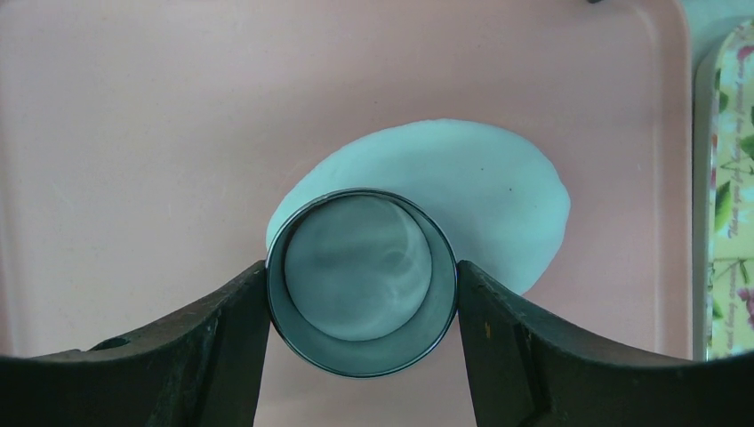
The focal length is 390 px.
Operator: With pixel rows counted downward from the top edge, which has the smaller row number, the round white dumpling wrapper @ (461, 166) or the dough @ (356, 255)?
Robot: the round white dumpling wrapper
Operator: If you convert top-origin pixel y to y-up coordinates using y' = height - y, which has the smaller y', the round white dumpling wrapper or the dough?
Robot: the dough
